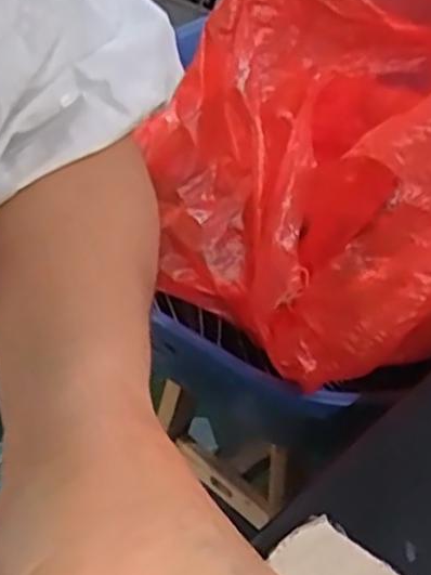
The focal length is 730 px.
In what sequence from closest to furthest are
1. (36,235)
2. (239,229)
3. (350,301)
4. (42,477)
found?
(42,477) → (36,235) → (350,301) → (239,229)

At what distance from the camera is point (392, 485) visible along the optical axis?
0.421 metres

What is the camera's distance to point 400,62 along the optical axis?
0.533m

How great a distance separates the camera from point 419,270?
40.1 cm

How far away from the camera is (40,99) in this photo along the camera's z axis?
28.4 cm

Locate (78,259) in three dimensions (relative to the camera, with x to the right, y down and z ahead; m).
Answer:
(-0.044, -0.009, 0.240)

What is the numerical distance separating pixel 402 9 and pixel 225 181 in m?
0.173

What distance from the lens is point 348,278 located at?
414 millimetres

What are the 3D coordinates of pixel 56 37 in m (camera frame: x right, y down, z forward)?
(-0.060, -0.095, 0.292)

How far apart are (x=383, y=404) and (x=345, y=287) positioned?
8.4 cm

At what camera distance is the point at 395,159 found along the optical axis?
403mm

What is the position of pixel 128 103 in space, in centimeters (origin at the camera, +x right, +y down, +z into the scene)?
(-3.4, -7.2, 29.7)

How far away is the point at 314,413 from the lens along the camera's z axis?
46.0 cm

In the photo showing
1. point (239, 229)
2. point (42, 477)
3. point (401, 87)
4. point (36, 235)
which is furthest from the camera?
point (401, 87)

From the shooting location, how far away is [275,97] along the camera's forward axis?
0.507m

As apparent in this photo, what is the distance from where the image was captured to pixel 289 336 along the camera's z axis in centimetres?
42.6

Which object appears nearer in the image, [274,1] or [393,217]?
[393,217]

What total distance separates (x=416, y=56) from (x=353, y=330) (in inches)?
9.02

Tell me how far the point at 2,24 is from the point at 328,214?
0.243m

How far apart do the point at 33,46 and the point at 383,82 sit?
417 millimetres

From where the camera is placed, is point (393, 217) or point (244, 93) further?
point (244, 93)

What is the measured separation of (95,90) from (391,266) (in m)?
0.196

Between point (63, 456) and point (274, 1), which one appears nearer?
point (63, 456)
